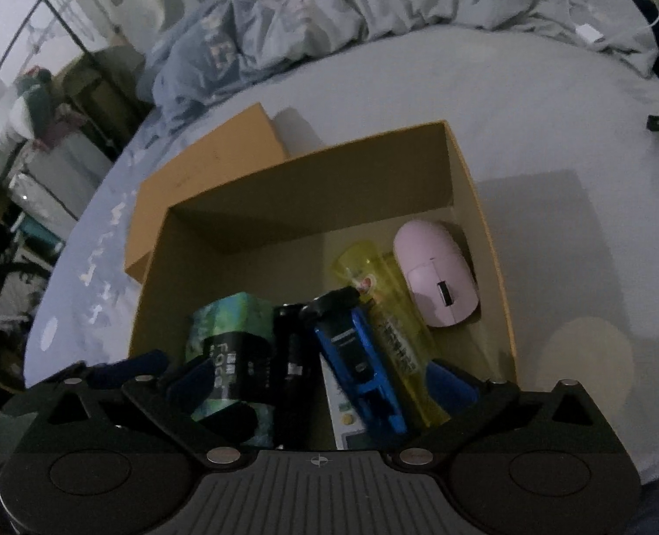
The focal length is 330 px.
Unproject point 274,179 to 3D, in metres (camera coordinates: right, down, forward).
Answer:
(-0.050, -0.082, 0.294)

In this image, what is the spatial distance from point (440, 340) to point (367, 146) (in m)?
0.175

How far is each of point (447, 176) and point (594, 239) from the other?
0.556ft

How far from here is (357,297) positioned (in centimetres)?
24.7

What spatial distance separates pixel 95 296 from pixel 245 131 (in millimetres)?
418

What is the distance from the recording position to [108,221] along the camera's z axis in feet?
2.194

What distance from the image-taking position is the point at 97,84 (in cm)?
108.2

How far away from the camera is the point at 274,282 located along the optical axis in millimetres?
359

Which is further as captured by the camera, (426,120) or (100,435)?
(426,120)

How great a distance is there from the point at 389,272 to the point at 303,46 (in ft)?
2.104

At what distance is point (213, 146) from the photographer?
1.677 feet

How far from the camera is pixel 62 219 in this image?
1.045 metres

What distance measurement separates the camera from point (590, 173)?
0.934 feet

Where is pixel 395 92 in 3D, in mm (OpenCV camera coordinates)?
(113, -298, 493)

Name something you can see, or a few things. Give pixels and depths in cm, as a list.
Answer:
- soft tissue pack (232,337): 25.6 cm
- light pink mouse (438,276): 26.6 cm
- cardboard box (471,197): 20.9 cm

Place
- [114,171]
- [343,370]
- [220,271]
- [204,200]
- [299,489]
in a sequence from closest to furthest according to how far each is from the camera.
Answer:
[299,489], [343,370], [204,200], [220,271], [114,171]

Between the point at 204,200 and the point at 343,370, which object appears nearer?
the point at 343,370

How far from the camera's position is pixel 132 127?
4.196ft
